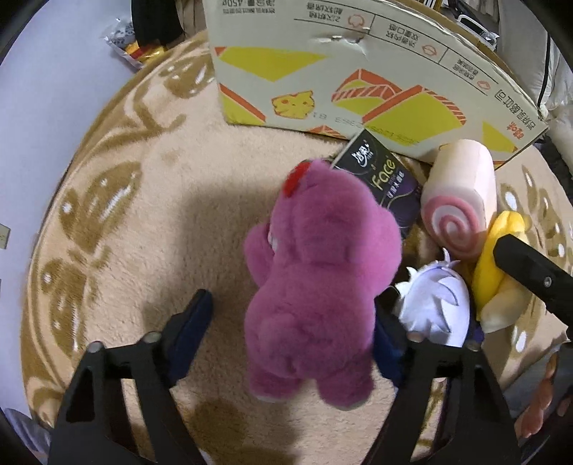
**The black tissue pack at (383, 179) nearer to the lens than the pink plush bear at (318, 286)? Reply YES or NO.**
NO

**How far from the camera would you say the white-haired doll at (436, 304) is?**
About 3.3 inches.

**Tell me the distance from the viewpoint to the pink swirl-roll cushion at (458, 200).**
3.9 inches from the camera.

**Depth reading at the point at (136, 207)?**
5.4 inches or so.

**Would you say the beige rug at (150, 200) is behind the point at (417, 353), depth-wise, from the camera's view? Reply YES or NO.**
YES

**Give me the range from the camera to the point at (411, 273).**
Depth: 3.9 inches.

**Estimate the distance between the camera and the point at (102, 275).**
I'd estimate 4.7 inches.

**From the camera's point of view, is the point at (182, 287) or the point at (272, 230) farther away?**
I think the point at (182, 287).

